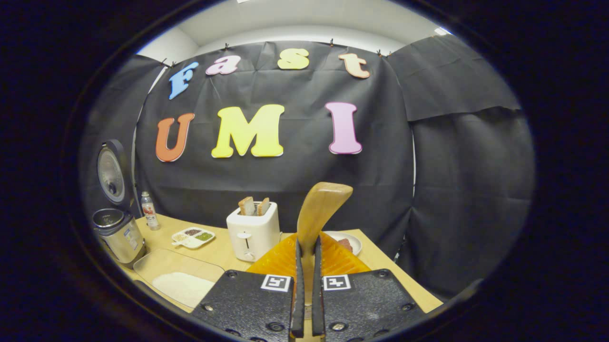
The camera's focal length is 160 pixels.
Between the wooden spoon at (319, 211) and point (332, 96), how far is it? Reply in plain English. approx 80.6 cm
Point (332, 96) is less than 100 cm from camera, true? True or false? True.
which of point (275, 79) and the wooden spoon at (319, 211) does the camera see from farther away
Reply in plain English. Point (275, 79), it's more distant.
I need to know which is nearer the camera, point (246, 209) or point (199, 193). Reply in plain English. Point (246, 209) sits closer.
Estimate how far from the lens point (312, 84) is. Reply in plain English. Approximately 72.3 cm.
